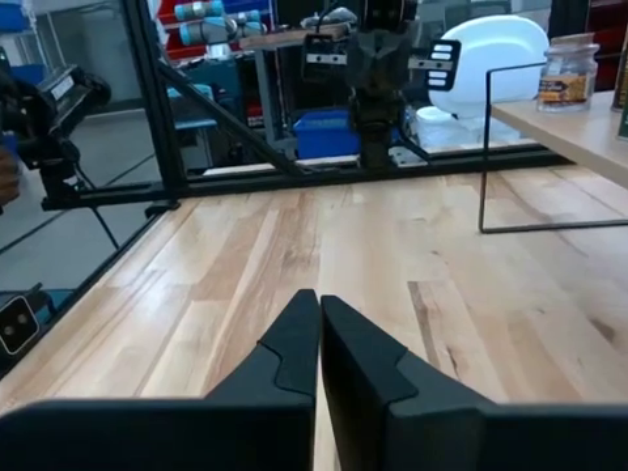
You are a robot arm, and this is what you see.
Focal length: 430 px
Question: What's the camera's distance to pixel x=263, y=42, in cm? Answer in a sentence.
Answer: It's about 239.7 cm away.

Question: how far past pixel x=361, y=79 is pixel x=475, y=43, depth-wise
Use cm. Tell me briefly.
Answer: Looks like 107.6 cm.

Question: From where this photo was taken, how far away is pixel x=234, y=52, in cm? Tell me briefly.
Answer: Looks like 246.9 cm.

